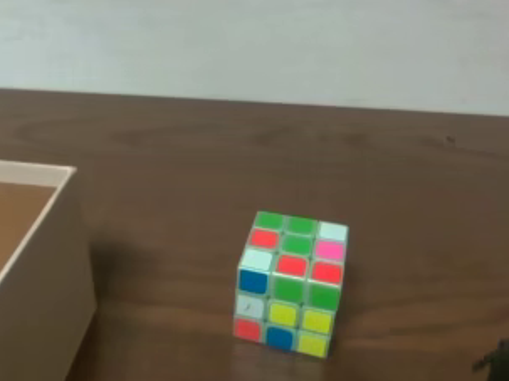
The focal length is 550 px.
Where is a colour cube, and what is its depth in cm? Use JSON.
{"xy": [289, 276], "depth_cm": 28.3}
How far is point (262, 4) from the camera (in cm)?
57.0
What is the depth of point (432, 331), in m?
0.327
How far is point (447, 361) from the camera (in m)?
0.307
